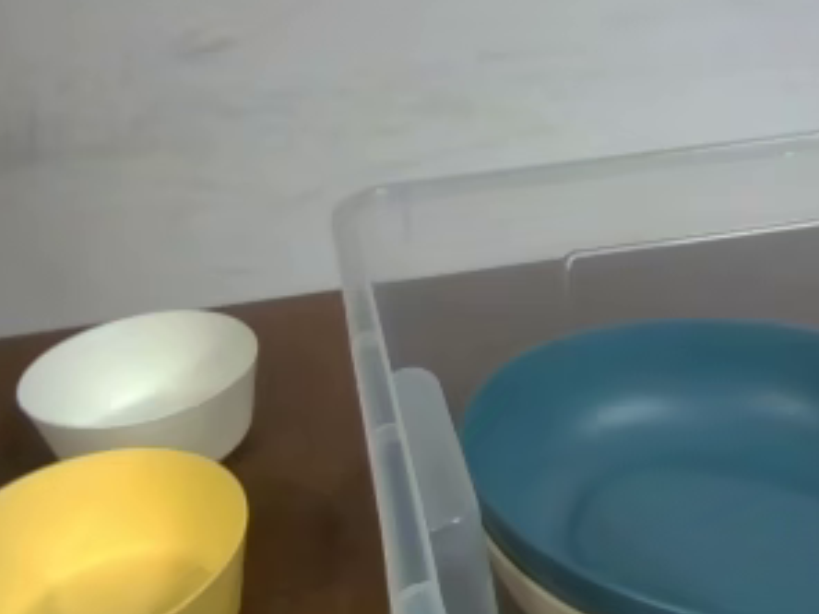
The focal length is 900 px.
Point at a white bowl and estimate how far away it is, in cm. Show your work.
Position in the image: (139, 383)
Edge pixels: (17, 384), (253, 384)
Size in the image = 253 - 17 = 236 px
True size ≈ 12.1 cm
Distance from the camera = focal length × true size / size in the image = 900 × 12.1 / 236 = 46.1 cm
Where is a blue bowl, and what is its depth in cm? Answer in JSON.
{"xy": [742, 474], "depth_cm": 36.5}
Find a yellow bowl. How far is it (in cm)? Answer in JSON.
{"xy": [78, 579], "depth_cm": 37.3}
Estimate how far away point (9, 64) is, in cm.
54.5
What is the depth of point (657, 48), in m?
0.595
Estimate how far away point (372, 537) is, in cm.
39.0
